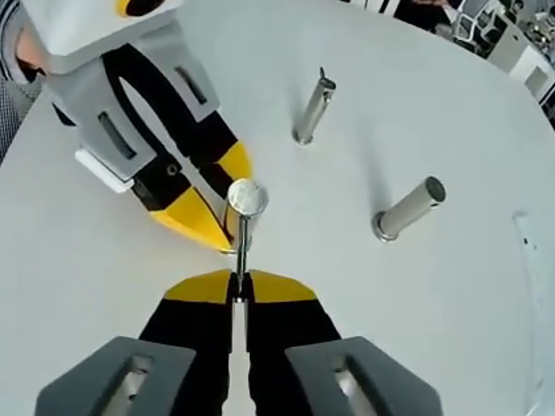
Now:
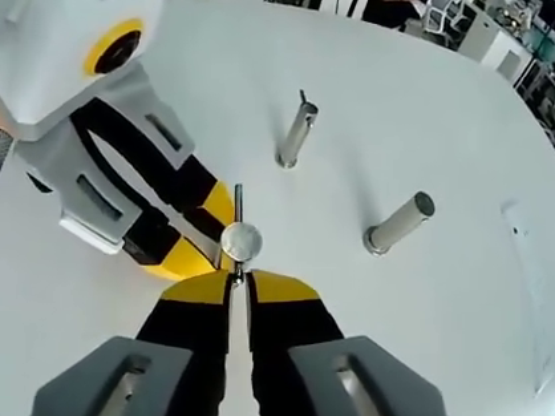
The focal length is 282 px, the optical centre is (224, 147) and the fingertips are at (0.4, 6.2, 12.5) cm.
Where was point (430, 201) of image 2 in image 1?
[441, 187]
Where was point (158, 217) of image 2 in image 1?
[171, 162]
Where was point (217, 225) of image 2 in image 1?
[227, 181]
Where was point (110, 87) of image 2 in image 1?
[144, 36]
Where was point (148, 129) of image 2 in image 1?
[176, 80]
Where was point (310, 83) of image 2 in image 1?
[330, 64]
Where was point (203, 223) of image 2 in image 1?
[215, 180]
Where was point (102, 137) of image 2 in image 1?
[131, 83]
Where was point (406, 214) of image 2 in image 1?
[416, 200]
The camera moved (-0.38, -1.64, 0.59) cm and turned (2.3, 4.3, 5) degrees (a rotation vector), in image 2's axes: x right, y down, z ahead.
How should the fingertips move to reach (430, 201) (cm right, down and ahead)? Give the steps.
Match in image 1: (441, 187)
Lens distortion: too large to triangulate
Depth by eye ≈ 14.9 cm
Right of the camera ≈ 13.8 cm
Down from the camera ≈ 3.6 cm
Offset = (right, down, depth) − fingertips = (13.8, 3.6, 14.9) − (0.4, 6.2, 12.5) = (13.4, -2.6, 2.4) cm
If I closed now, would that point be between the fingertips? no
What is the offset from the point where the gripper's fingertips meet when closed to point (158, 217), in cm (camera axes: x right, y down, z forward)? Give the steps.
Match in image 1: (171, 162)
Lens distortion: small
Without the rotation = (171, 162) rotated by (-2.3, -4.3, -5) degrees = (151, 179)
Shift in y = 179 − 217 = -38 px
Pixels from centre = 179 − 147 = 32 px
Depth = (focal length × move down − pixels from centre × move ahead) ÷ shift = (282 × (-1.64) − 32 × 0.59) ÷ (-38) = (-462.48 − 18.88) ÷ (-38) = -481.36 ÷ (-38) = 12.7 cm
Right of the camera ≈ -3.1 cm
Down from the camera ≈ 3.3 cm
Offset = (right, down, depth) − fingertips = (-3.1, 3.3, 12.7) − (0.4, 6.2, 12.5) = (-3.5, -2.9, 0.2) cm
If I closed now, would that point be between the fingertips? no
